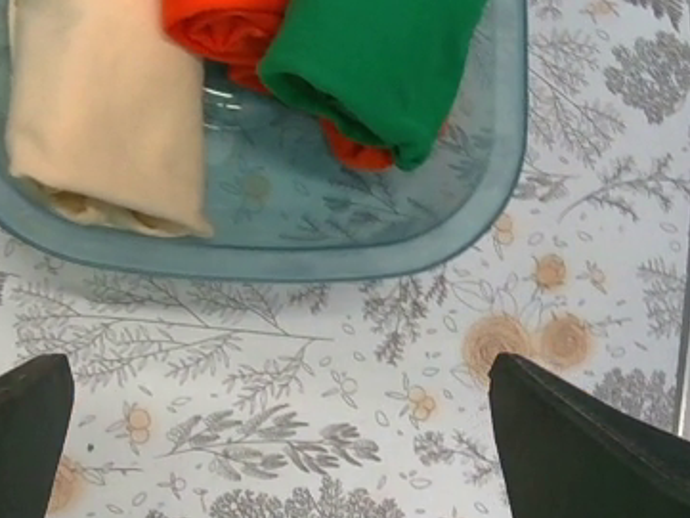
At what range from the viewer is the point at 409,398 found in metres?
0.39

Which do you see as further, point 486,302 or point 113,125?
point 486,302

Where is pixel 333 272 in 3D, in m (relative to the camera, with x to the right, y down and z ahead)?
(-0.005, 0.006, 0.308)

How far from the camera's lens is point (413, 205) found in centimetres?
40.8

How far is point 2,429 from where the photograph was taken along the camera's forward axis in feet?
0.36

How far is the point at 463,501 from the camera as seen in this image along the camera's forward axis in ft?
1.29

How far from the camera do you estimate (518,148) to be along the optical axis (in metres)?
0.34

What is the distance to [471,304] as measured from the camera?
410 mm

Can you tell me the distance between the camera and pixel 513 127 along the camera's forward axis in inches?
13.42

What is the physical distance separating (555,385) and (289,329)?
0.859ft

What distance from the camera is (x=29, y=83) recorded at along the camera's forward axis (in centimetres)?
30.3

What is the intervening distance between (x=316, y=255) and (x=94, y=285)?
0.12m

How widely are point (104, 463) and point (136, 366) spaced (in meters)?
0.05

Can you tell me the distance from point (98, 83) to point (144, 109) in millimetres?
22

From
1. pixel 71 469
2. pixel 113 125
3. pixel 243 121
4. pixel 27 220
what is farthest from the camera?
pixel 243 121

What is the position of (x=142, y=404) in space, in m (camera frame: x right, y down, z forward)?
(-0.098, 0.070, 0.355)

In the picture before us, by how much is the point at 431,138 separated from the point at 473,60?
4.2 centimetres

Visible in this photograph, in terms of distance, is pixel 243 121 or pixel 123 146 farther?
pixel 243 121

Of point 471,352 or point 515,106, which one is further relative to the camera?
point 471,352

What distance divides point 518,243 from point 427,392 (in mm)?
98

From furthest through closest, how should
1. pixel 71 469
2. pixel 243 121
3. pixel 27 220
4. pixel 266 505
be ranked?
pixel 243 121 → pixel 266 505 → pixel 71 469 → pixel 27 220

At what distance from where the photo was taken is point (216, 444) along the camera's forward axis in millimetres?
362

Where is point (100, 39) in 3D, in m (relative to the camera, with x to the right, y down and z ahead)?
(-0.103, -0.093, 0.310)
